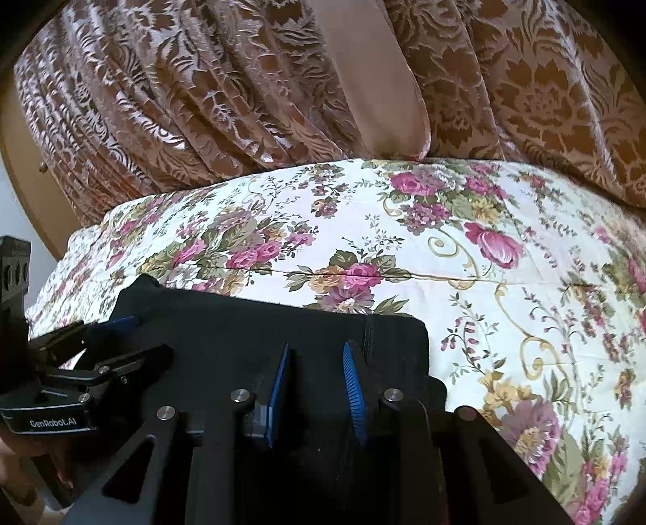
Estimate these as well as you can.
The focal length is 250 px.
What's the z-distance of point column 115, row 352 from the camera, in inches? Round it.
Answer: The depth is 6in.
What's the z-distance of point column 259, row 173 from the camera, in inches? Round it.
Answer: The depth is 19in.
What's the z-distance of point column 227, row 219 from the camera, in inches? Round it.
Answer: The depth is 13in.
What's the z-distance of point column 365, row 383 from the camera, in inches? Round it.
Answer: The depth is 3in.
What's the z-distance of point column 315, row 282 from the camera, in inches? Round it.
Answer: The depth is 8in.
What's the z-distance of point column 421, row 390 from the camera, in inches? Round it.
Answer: The depth is 5in.
